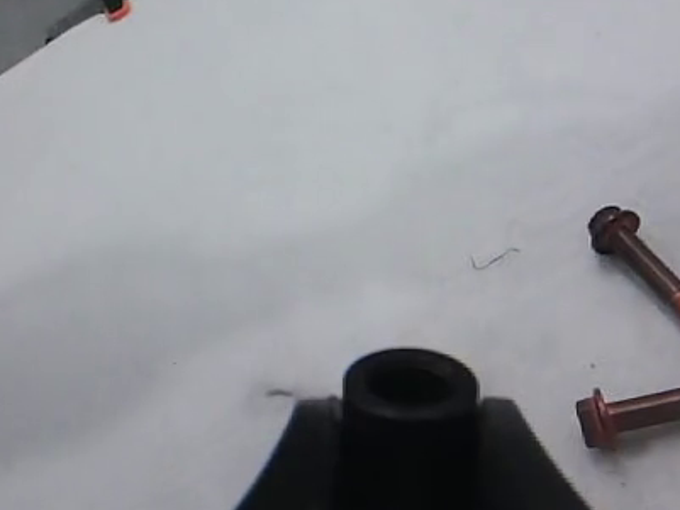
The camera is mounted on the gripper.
Prompt: Which is at a greater distance from the camera, pixel (587, 27) or pixel (129, 127)? Tell me briefly.
Response: Ranking pixel (587, 27) and pixel (129, 127) by depth, the farther comes out as pixel (129, 127).

Prompt: How far is pixel (653, 129) from me, looking through this camera in cm? Tell me briefly.
Response: Looking through the camera, pixel (653, 129) is about 34.1 cm away.

Prompt: Length of the straight line joining pixel (546, 43) and pixel (653, 129) in cm? Tell me briefly.
Response: The real-world distance between pixel (546, 43) and pixel (653, 129) is approximately 8.7 cm.

Prompt: How far back from the lens is pixel (611, 2) in cm? Tell me briefly.
Response: Pixel (611, 2) sits 40.3 cm from the camera.

